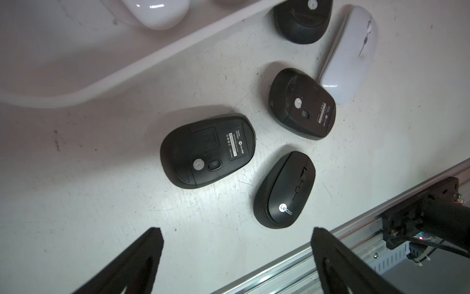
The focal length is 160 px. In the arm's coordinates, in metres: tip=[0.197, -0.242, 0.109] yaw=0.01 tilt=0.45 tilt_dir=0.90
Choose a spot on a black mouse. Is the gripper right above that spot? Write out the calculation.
Black mouse: pixel (283, 193)
Going straight down, the gripper lands at: (210, 180)
Offset right in the picture ≈ 0.079 m
Offset up in the picture ≈ -0.014 m
Picture right, in the arm's axes = (cos(yaw), sin(yaw)) = (cos(0.01), sin(0.01)) = (1.000, 0.010)
Picture up, in the arm's axes = (-sin(yaw), cos(yaw)) = (-0.010, 1.000)
Move = offset right × picture right + offset up × picture up = 0.079 × (1.000, 0.010) + (-0.014) × (-0.010, 1.000) = (0.079, -0.013) m
Goal = tip + move = (0.197, -0.242) + (0.079, -0.013) = (0.276, -0.255) m
Distance to move = √(0.079² + (-0.013)²) = 0.080 m
Lined up (within 0.02 m)? 0.080 ≥ 0.02, so no
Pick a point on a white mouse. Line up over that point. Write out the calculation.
White mouse: pixel (350, 57)
Going straight down, the gripper lands at: (210, 180)
Offset right in the picture ≈ 0.170 m
Offset up in the picture ≈ 0.136 m
Picture right, in the arm's axes = (cos(yaw), sin(yaw)) = (cos(0.01), sin(0.01)) = (1.000, 0.010)
Picture up, in the arm's axes = (-sin(yaw), cos(yaw)) = (-0.010, 1.000)
Move = offset right × picture right + offset up × picture up = 0.170 × (1.000, 0.010) + 0.136 × (-0.010, 1.000) = (0.169, 0.138) m
Goal = tip + move = (0.197, -0.242) + (0.169, 0.138) = (0.366, -0.104) m
Distance to move = √(0.169² + 0.138²) = 0.218 m
Lined up already (within 0.02 m)? 0.218 ≥ 0.02, so no
